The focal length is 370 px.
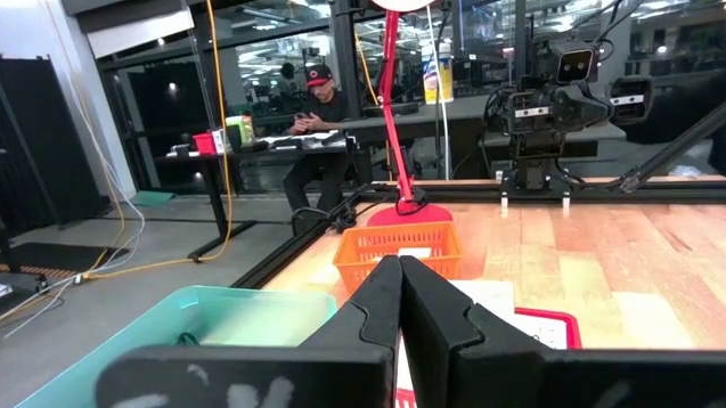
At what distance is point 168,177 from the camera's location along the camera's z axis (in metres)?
4.574

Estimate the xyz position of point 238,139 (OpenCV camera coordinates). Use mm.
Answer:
(-808, -419, 2409)

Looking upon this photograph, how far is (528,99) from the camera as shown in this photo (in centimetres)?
53.4

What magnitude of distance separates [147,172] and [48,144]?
0.993 meters

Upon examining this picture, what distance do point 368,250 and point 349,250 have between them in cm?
3.5

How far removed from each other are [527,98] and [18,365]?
251.8cm

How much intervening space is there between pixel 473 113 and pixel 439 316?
109.3cm

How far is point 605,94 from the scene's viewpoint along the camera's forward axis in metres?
0.489

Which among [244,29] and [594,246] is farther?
[244,29]

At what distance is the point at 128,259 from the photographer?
117.51 inches

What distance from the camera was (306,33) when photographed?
134.02 inches

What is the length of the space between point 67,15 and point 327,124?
3704mm

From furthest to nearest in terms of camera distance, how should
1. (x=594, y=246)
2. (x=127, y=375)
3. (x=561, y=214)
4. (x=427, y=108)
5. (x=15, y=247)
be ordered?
(x=15, y=247) → (x=427, y=108) → (x=561, y=214) → (x=594, y=246) → (x=127, y=375)

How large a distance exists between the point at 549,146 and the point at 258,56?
3534 mm

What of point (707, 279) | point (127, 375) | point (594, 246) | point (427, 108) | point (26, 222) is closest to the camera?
point (127, 375)

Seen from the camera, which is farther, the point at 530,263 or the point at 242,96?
the point at 242,96

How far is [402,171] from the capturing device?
2.104 feet

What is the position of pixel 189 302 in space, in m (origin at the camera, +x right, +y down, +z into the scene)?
(-0.188, 0.107, 0.398)

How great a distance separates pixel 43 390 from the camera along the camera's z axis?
0.278 metres

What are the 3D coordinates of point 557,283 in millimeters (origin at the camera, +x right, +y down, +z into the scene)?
(236, 96, 442)

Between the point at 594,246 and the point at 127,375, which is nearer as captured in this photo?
the point at 127,375

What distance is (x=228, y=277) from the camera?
246.4cm

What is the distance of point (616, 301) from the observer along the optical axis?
394 millimetres
